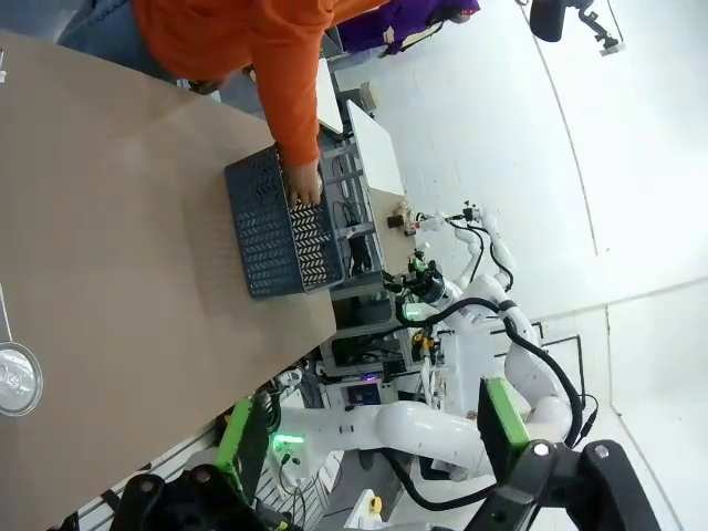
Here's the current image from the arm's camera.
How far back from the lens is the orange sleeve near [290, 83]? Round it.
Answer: Looks like 56 cm.
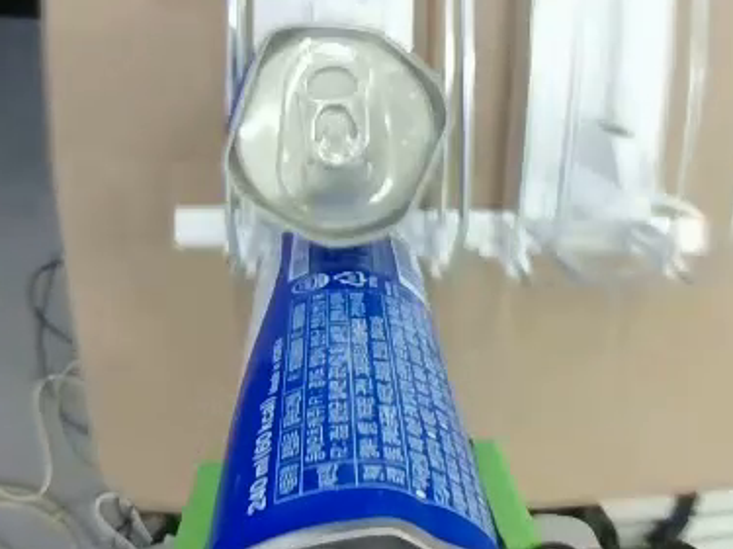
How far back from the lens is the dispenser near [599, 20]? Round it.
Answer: Looks like 28 cm.
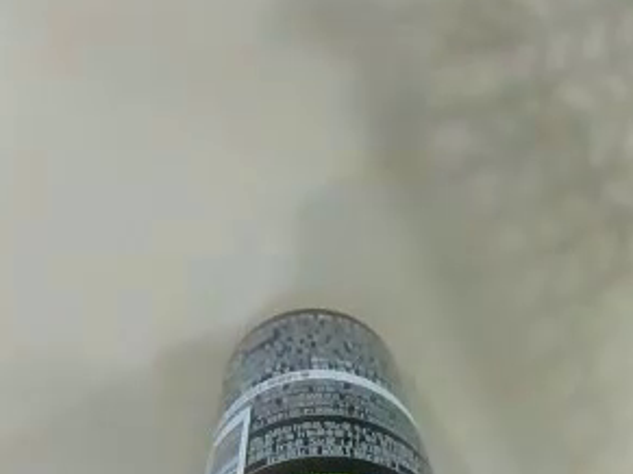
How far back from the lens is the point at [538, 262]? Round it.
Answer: Looks like 26 cm.
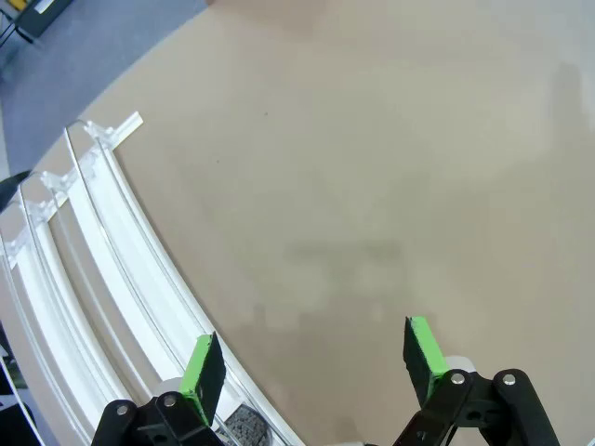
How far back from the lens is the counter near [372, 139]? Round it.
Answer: Looks like 25 cm.
